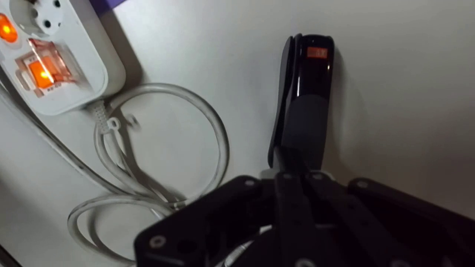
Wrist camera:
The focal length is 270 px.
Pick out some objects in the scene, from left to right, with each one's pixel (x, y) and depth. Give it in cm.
1. white power strip: [58, 55], 21.1 cm
2. white power cable: [108, 151], 27.0 cm
3. black stapler: [307, 68], 20.6 cm

